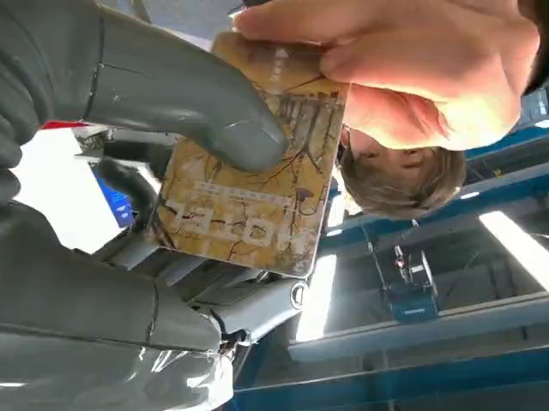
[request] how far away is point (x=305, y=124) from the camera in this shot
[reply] 12 centimetres
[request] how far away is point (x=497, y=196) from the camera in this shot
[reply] 381 centimetres
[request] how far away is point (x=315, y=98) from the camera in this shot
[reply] 12 centimetres
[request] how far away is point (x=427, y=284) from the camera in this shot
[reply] 213 centimetres
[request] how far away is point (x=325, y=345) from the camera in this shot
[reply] 265 centimetres
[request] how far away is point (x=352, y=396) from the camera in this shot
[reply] 239 centimetres
